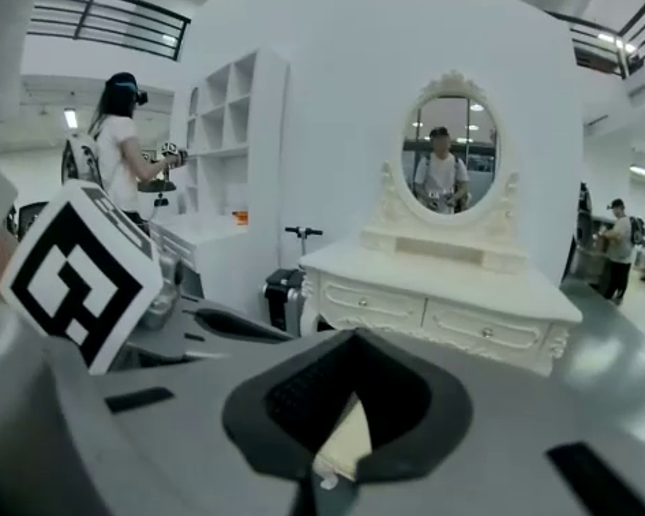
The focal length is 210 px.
Q: Estimate depth: the table at (x=453, y=291).
A: Looks like 54.7 cm.
Q: Identify whichever of pixel (x=188, y=337) and pixel (x=528, y=339) lies farther from the camera.
A: Pixel (x=528, y=339) is further.
Q: Would pixel (x=293, y=310) be more than 170 cm from the camera in this shot?
A: no
Q: does pixel (x=199, y=224) exceed 300 cm in distance from the camera
A: no
Q: Depth of pixel (x=533, y=156) from the viewer?
A: I'd estimate 50.5 cm.
Q: Give me the range from the camera to pixel (x=411, y=281).
A: The camera is 62.3 cm from pixel (x=411, y=281).
